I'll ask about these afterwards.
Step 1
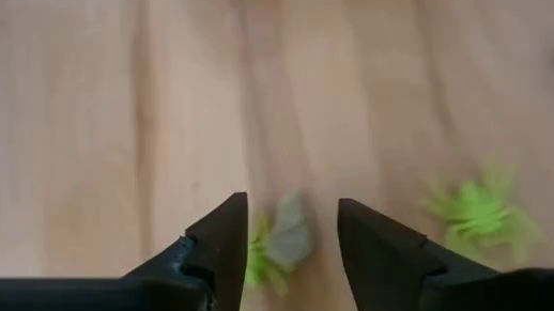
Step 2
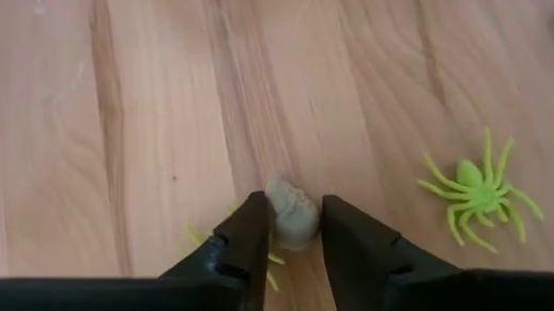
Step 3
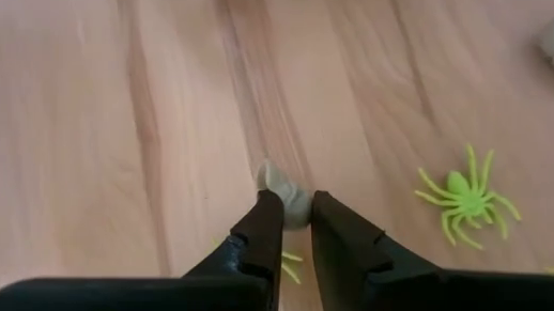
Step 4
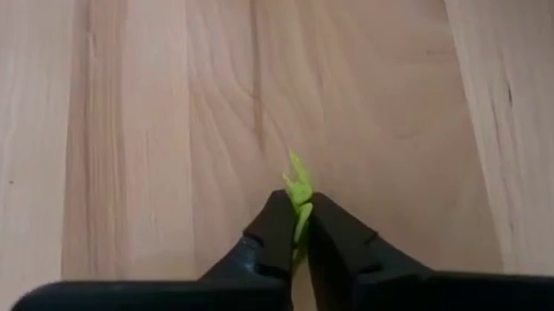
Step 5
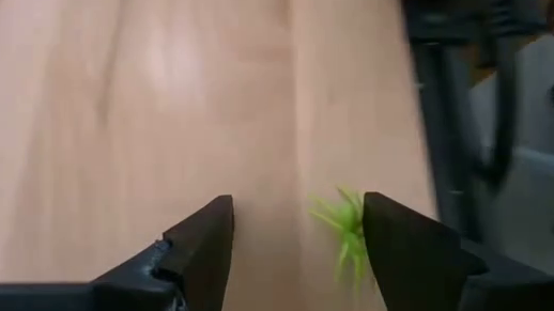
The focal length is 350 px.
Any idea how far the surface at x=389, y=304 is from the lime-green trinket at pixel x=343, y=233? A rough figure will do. Approximately 3 centimeters
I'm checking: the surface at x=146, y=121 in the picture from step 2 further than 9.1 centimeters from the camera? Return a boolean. True
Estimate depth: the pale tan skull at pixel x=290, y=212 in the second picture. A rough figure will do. Approximately 10 centimeters
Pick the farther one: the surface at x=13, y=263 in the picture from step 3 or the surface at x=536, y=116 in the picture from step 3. The surface at x=13, y=263 in the picture from step 3
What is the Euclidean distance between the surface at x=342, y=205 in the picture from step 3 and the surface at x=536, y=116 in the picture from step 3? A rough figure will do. Approximately 8 centimeters
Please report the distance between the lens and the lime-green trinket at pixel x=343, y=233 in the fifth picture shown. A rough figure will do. Approximately 11 centimeters
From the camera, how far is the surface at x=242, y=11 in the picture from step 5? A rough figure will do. Approximately 13 centimeters
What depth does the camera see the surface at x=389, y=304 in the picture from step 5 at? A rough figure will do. Approximately 9 centimeters
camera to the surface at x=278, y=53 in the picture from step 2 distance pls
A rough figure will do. Approximately 11 centimeters
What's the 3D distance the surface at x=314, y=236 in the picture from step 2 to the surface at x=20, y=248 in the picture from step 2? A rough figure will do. Approximately 11 centimeters
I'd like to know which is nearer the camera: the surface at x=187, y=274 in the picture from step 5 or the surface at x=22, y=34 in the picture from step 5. The surface at x=187, y=274 in the picture from step 5
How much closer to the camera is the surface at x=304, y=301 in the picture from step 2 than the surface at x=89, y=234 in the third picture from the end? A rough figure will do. 4 centimeters
